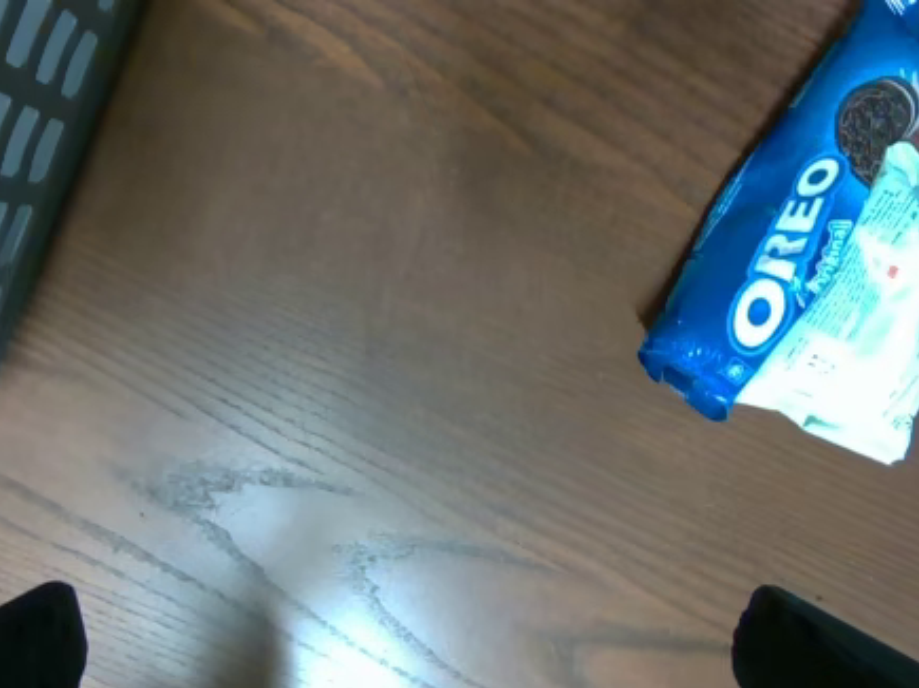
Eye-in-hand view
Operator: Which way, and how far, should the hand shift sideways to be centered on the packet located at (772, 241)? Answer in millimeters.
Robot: right: 157
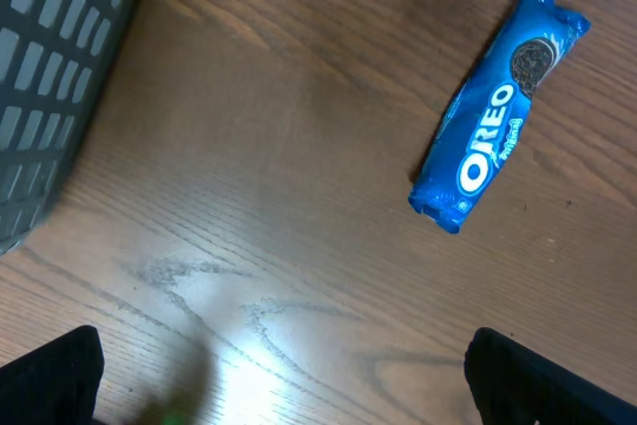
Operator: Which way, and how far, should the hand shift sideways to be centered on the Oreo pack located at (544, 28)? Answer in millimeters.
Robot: right: 198
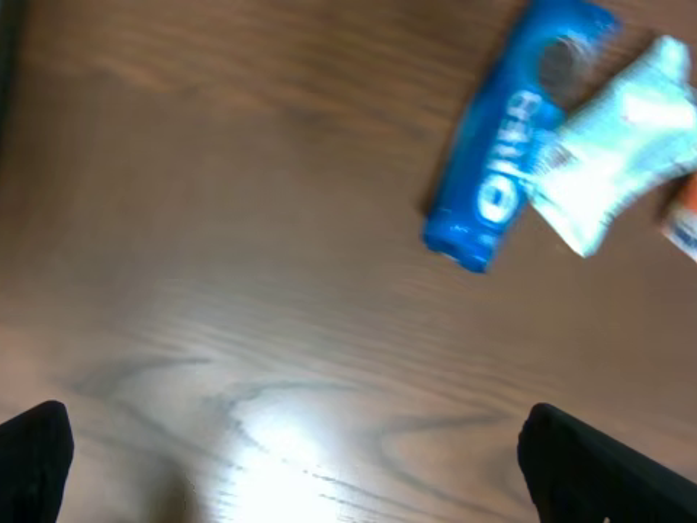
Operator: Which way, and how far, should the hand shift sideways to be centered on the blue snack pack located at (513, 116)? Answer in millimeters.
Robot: right: 142
